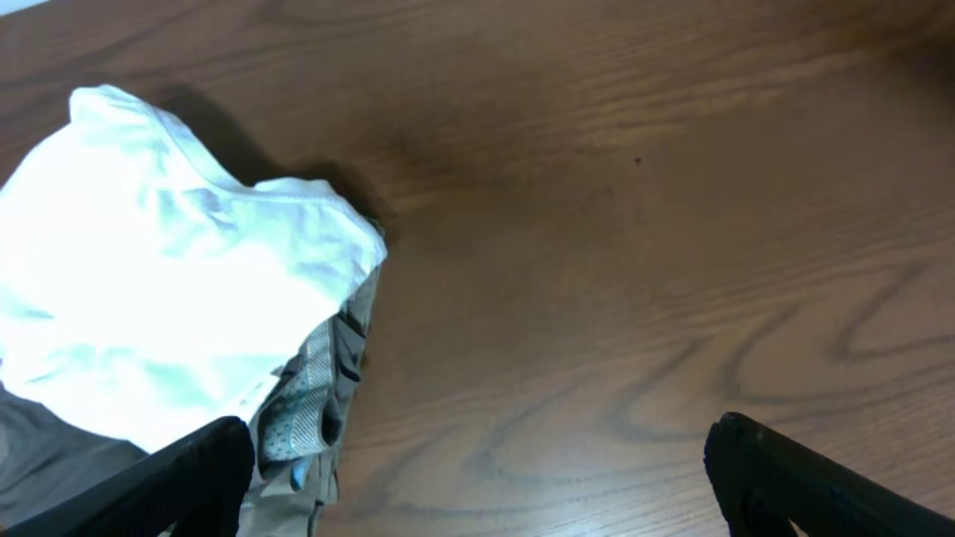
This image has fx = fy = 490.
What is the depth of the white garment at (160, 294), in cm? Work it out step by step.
Real size ≈ 19.2 cm
Endpoints: (98, 434), (218, 166)
Size in pixels = sqrt((218 - 98)^2 + (434 - 166)^2) = 294 px
Depth = focal length * real size / size in pixels = 490 * 19.2 / 294 = 32.0 cm
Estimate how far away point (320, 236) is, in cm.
33.3
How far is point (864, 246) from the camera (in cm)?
40.3
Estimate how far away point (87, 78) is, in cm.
47.7
